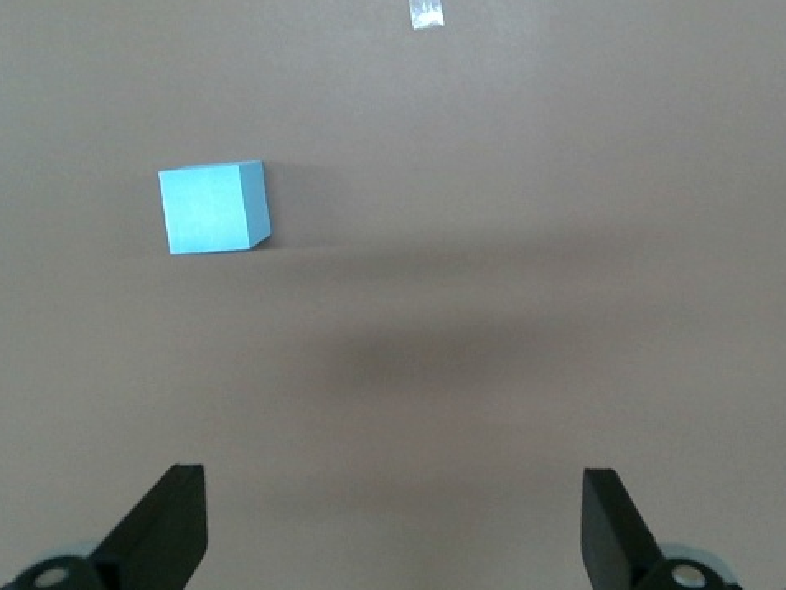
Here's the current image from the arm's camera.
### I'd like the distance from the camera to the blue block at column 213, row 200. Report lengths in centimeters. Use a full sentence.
In this image, the depth of the blue block at column 213, row 200 is roughly 46.2 cm.

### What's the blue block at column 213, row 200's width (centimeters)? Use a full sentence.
In reality, the blue block at column 213, row 200 is 7.5 cm wide.

